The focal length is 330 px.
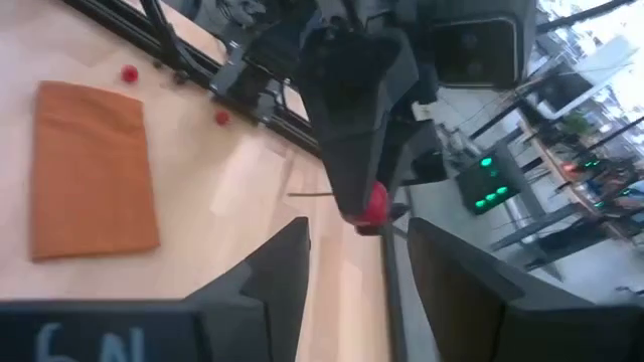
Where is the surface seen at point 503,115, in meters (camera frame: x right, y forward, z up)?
(2.134, 3.833, 0.757)

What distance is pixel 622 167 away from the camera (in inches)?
120.45

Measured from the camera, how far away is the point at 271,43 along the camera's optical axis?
54.1 cm

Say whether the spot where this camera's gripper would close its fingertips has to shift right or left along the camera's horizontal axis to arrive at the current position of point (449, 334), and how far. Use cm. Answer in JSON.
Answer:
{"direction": "right", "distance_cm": 1.8}

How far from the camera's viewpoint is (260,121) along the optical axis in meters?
0.640

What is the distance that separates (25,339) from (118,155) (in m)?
0.438

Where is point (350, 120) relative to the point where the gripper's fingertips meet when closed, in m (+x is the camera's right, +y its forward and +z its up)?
(0.003, 0.053, 0.048)

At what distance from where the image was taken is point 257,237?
0.478 m

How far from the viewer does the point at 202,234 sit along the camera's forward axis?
427mm

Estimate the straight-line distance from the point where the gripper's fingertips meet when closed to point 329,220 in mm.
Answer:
495

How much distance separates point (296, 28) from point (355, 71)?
0.432 meters

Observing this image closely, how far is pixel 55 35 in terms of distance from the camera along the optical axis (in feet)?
1.533

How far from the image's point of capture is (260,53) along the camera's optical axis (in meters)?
0.552

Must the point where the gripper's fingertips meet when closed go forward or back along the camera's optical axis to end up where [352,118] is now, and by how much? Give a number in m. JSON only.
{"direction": "forward", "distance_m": 0.053}

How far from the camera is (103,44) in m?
0.512

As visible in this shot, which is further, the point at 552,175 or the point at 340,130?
the point at 552,175

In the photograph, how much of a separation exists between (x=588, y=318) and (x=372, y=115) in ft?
0.420

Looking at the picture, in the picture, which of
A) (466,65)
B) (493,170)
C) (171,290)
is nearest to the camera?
(466,65)

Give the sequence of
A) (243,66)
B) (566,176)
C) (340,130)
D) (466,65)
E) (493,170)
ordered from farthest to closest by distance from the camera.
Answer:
1. (493,170)
2. (566,176)
3. (243,66)
4. (466,65)
5. (340,130)

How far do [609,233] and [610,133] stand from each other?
1011 mm

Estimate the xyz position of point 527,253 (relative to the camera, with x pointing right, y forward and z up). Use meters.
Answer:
(2.051, 3.245, -0.746)

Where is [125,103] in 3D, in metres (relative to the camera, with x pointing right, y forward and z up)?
(-0.271, 0.446, 0.105)

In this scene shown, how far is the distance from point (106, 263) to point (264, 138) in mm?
350

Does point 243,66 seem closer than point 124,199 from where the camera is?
No

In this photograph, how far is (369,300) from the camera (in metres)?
0.543

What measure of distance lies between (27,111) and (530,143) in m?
3.906

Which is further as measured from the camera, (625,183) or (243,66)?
(625,183)
